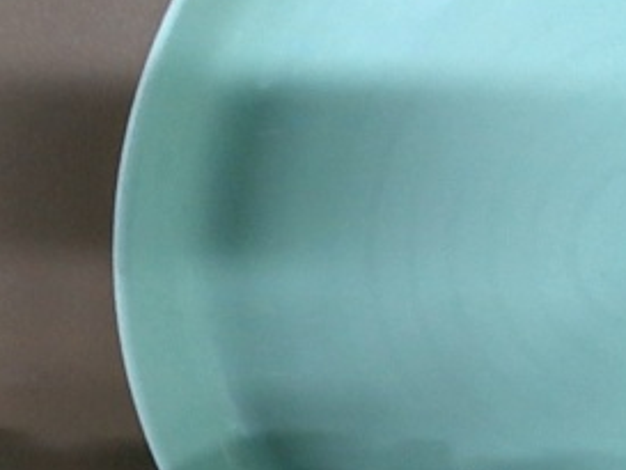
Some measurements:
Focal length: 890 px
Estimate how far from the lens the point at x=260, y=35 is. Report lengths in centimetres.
14.5 centimetres
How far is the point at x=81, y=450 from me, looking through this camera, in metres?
0.168 metres
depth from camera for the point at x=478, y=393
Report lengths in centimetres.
16.3 centimetres
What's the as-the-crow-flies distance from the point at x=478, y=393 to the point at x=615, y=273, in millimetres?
32 millimetres
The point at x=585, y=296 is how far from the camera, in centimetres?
15.9 centimetres
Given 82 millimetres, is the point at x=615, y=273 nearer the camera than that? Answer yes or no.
no
